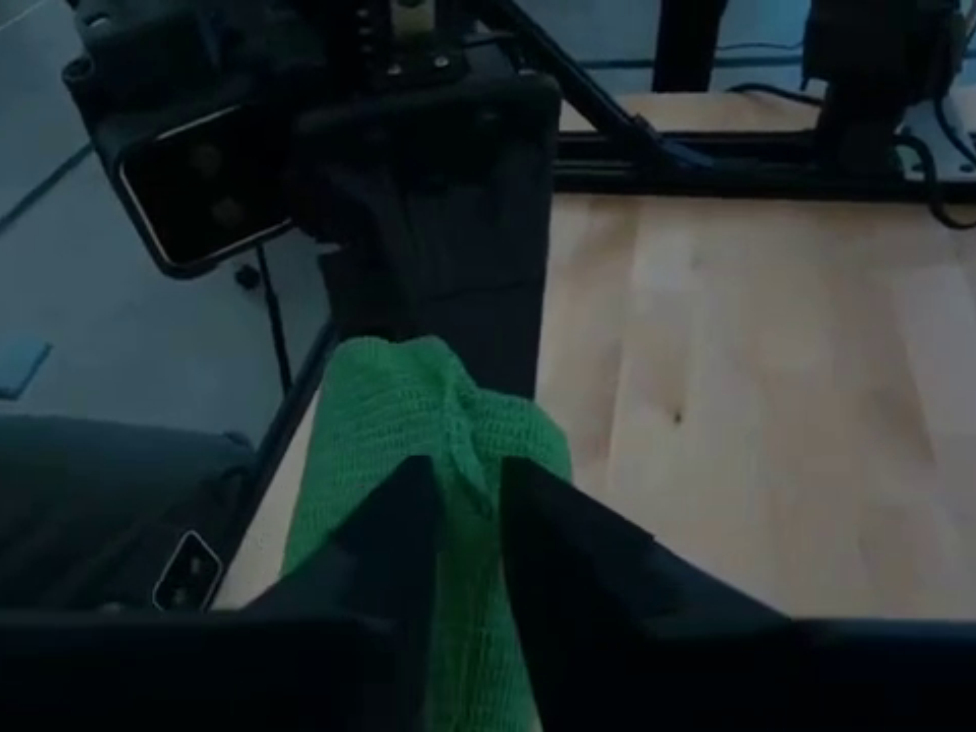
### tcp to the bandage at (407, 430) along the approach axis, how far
1.1 cm

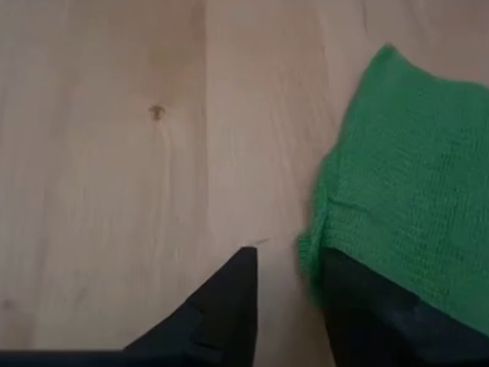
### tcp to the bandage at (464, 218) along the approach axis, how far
1.9 cm

